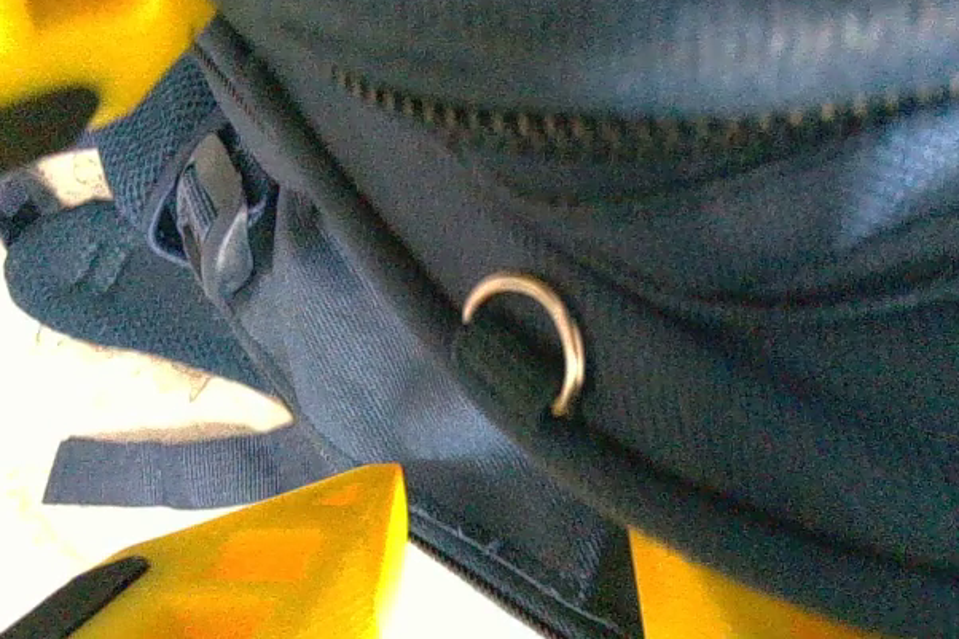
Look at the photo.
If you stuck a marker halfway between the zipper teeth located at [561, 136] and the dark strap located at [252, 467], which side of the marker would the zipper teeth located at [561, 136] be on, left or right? right
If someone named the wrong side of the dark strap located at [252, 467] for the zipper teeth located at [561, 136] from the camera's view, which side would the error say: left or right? left
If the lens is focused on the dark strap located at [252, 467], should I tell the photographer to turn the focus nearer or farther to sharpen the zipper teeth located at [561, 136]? nearer
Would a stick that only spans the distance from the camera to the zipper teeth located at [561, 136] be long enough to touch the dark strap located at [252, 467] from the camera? no
